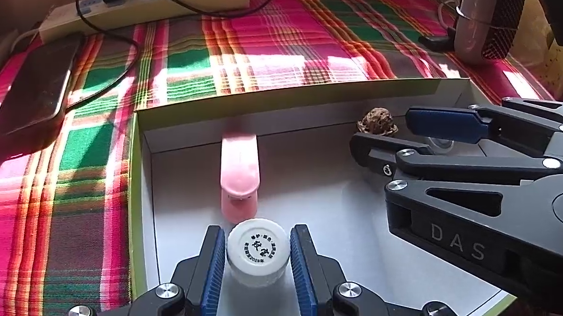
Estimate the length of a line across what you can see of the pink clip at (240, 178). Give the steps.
True span ≈ 1.7 cm
Edge pixels: (220, 178), (259, 178)
Span in pixels = 259 - 220 = 39 px
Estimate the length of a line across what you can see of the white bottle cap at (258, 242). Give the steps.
True span ≈ 2.9 cm
Edge pixels: (258, 218), (258, 287)
Span in pixels = 287 - 218 = 69 px
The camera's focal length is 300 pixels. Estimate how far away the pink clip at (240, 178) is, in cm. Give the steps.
Depth = focal length * true span / span in pixels = 300 * 1.7 / 39 = 13.1 cm
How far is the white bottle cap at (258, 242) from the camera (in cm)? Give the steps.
Depth = focal length * true span / span in pixels = 300 * 2.9 / 69 = 12.6 cm
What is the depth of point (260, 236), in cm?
11.8
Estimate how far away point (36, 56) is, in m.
0.235
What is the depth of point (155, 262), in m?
0.124
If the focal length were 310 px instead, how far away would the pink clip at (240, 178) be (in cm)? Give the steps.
Depth = focal length * true span / span in pixels = 310 * 1.7 / 39 = 13.5 cm
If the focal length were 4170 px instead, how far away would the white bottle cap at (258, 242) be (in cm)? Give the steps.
Depth = focal length * true span / span in pixels = 4170 * 2.9 / 69 = 175.3 cm
